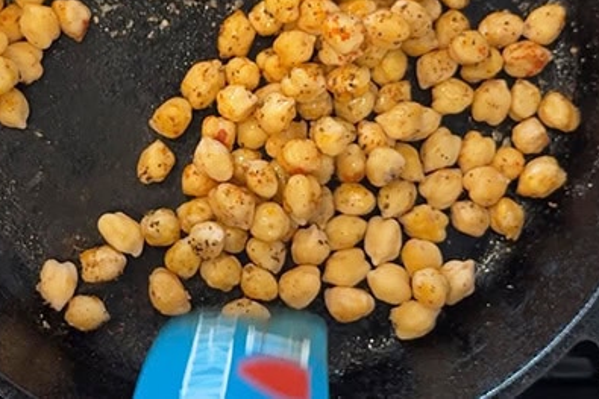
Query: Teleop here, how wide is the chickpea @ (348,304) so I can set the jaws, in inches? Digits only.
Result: 0.4
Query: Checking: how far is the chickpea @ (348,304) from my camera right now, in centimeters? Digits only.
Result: 45.4
